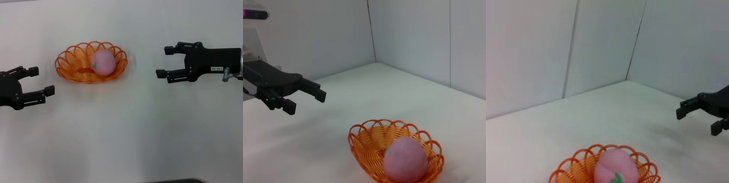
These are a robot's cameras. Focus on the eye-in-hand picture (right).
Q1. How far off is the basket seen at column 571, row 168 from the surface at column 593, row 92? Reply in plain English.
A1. Straight-line distance, the surface at column 593, row 92 to the basket seen at column 571, row 168: 15.3 in.

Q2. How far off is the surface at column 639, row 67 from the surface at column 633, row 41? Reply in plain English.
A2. Straight-line distance, the surface at column 633, row 41 to the surface at column 639, row 67: 4.2 in.

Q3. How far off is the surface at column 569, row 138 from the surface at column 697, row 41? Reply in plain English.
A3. Straight-line distance, the surface at column 697, row 41 to the surface at column 569, row 138: 22.4 in.

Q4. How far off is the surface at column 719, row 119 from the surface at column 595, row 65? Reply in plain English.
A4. Straight-line distance, the surface at column 595, row 65 to the surface at column 719, row 119: 16.6 in.

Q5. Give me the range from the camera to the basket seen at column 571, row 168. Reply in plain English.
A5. The estimated depth of the basket seen at column 571, row 168 from the camera is 13.4 in.

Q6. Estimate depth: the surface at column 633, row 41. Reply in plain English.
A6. The estimated depth of the surface at column 633, row 41 from the camera is 34.1 in.

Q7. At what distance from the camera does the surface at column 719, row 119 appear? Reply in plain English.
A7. The range from the camera to the surface at column 719, row 119 is 28.9 in.

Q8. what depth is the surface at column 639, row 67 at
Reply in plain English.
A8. The z-distance from the camera to the surface at column 639, row 67 is 35.6 in.

